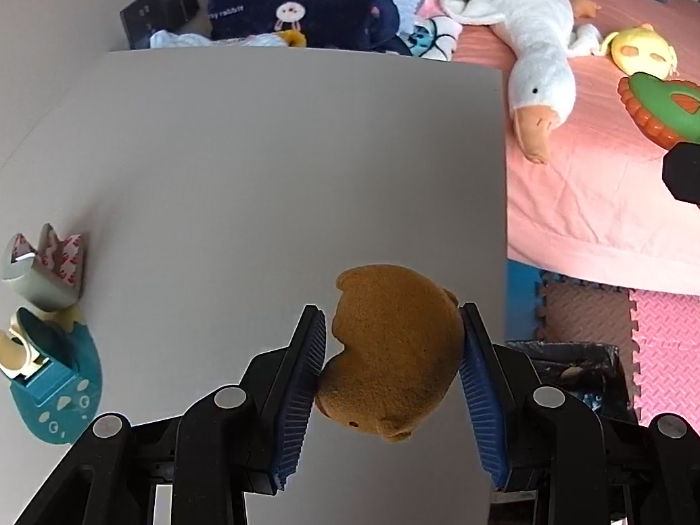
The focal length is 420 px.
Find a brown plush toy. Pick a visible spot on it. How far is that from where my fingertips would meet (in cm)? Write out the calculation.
Where the fingertips would meet: pixel (391, 334), depth ≈ 13.1 cm
Brown plush toy: pixel (399, 330), depth ≈ 9.7 cm
Forward = object depth − fingertip depth = 9.7 − 13.1 = -3.4 cm
Right of the fingertips ≈ 0.2 cm
Down from the fingertips ≈ -1.0 cm
Total distance = √(forward² + right² + down²) = √((-3.4)² + 0.2² + (-1.0)²) = 3.5 cm
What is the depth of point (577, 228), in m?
0.903
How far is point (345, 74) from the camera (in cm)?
36.8
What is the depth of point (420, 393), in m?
0.093
